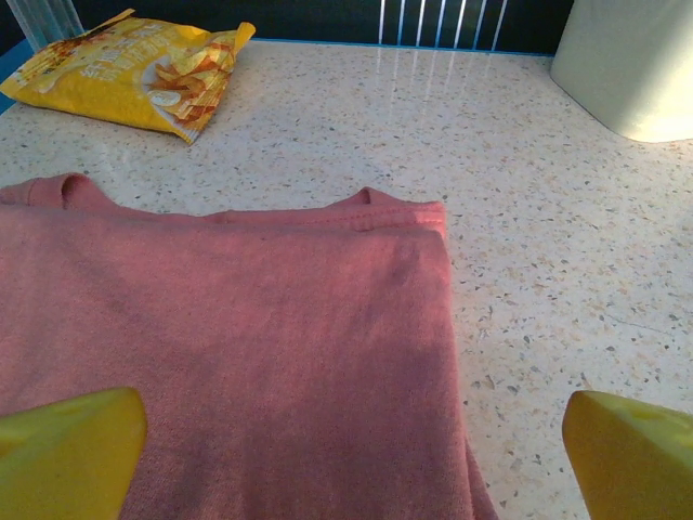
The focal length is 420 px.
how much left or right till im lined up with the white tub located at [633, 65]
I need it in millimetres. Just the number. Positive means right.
181
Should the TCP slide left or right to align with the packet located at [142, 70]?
left
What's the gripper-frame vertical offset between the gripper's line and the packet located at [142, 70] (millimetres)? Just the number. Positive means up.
58
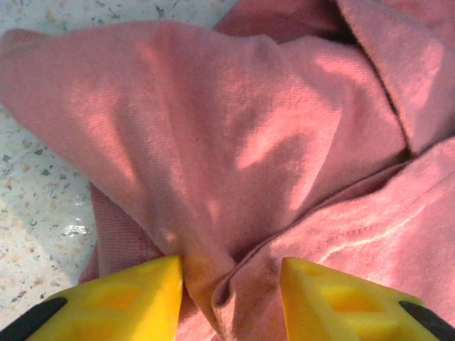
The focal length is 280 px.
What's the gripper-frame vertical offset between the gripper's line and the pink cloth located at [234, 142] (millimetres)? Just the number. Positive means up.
41
